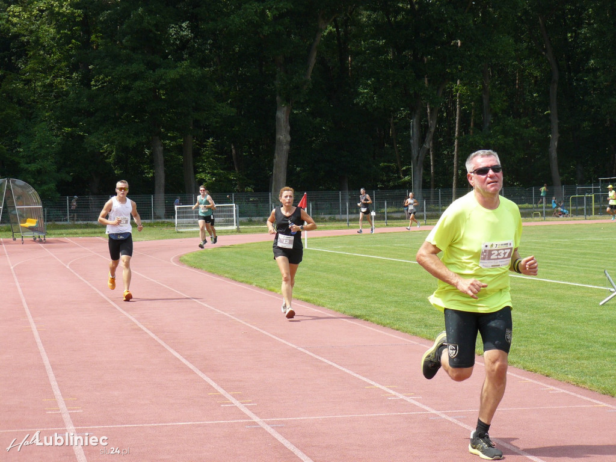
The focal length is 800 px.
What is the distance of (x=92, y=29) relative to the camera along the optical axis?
184 ft

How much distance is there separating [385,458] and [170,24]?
4831 cm

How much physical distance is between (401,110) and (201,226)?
43315 mm

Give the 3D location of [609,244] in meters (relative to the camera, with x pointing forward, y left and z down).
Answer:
(25.30, -9.58, 0.43)

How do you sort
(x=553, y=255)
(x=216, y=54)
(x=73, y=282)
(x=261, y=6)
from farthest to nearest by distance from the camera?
(x=216, y=54) → (x=261, y=6) → (x=553, y=255) → (x=73, y=282)

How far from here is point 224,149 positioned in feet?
214

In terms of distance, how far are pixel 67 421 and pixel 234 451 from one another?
60.4 inches

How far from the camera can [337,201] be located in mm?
50969

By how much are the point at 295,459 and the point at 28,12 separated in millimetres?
56957

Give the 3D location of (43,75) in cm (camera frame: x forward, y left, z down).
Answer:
(5625, 1871, -1098)

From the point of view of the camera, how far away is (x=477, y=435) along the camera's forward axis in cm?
514

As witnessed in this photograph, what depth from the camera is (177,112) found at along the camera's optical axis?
2030 inches

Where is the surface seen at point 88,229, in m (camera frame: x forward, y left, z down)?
(43.91, 12.08, -0.08)

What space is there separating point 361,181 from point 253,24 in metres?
21.0

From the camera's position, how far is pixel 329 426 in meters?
5.91

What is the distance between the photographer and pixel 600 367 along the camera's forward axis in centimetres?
788

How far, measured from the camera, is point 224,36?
5012 centimetres

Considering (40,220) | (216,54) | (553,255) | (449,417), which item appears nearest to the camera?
(449,417)

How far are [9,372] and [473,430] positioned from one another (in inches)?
187

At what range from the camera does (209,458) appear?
16.8 feet

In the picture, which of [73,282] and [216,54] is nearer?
[73,282]

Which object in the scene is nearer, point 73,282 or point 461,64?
point 73,282

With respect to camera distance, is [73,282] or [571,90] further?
[571,90]
